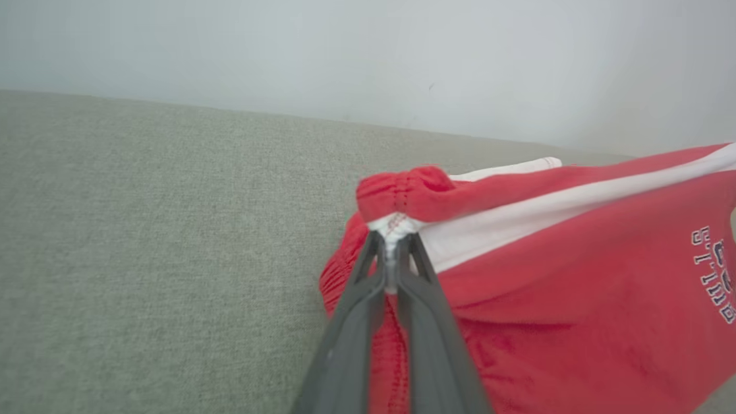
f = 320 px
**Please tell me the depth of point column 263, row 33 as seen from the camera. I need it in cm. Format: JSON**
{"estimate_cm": 39.6}

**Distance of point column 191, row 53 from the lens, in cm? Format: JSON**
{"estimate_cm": 39.3}

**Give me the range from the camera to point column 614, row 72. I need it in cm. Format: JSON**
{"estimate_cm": 52.7}

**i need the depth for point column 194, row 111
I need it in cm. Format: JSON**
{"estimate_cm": 28.1}

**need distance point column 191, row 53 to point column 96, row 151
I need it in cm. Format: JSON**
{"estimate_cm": 23.8}

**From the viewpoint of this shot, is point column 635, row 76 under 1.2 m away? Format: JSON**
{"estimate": true}

